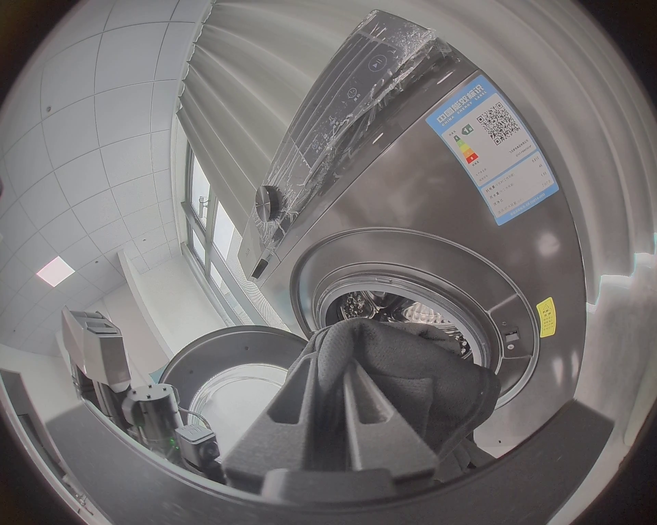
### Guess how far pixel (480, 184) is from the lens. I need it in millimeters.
110 millimeters

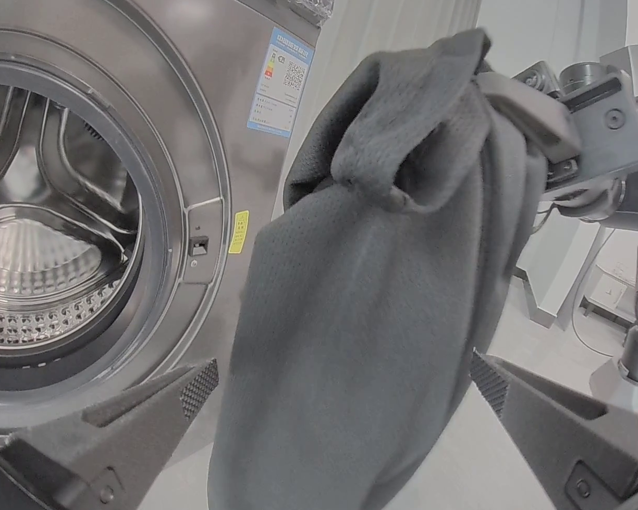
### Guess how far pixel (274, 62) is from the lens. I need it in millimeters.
238 millimeters

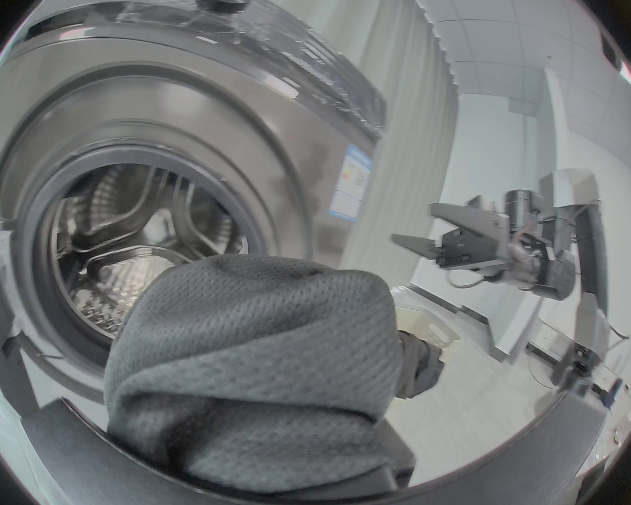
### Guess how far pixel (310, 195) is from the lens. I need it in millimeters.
234 millimeters

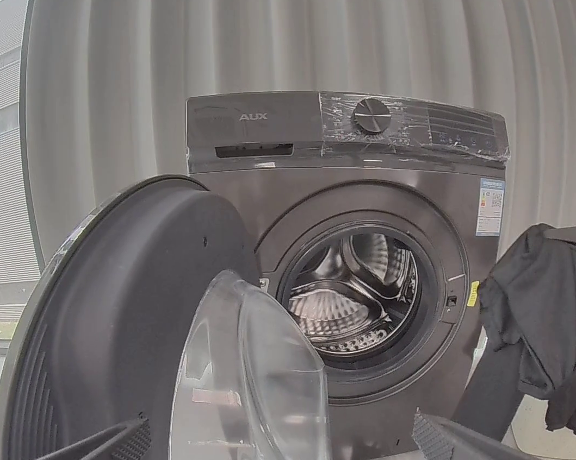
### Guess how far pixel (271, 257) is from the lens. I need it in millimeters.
476 millimeters

